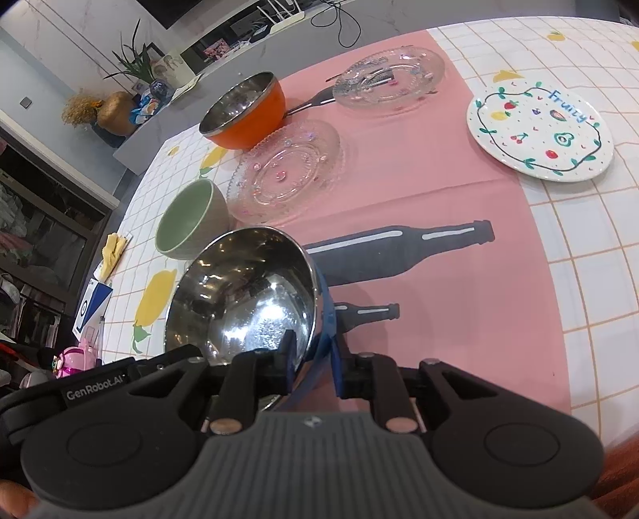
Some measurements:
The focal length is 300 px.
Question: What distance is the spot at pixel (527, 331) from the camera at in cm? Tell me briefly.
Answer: Estimated at 14.3 cm.

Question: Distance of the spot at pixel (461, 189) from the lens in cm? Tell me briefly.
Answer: Around 20.5 cm.

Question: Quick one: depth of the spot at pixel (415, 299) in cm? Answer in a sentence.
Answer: It's roughly 18.9 cm from the lens.

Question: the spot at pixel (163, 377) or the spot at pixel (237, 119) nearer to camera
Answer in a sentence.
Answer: The spot at pixel (163, 377) is the nearer one.

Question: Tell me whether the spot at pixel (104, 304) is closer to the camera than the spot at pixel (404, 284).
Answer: no

